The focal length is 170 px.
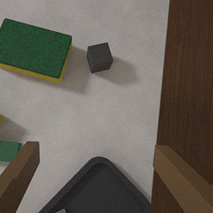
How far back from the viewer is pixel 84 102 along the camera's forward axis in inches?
9.77

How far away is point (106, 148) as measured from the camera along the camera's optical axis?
9.47 inches

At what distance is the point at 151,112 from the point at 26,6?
25.7cm

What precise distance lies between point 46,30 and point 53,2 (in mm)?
74

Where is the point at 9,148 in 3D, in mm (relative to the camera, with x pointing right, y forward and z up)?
(-123, 205, -53)

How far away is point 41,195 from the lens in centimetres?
21.3

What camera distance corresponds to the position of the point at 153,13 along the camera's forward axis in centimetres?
30.0

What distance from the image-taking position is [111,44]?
0.902 ft

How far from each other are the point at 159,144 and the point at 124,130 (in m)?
0.918

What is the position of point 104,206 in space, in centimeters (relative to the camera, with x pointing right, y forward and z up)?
(-0.4, 22.2, -12.6)

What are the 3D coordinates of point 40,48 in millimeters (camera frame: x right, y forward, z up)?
(-90, 226, 78)

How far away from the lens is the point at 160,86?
27.4 centimetres

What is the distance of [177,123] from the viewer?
1149mm

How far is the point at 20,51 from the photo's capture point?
0.220 metres

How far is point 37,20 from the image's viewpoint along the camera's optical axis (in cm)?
26.2
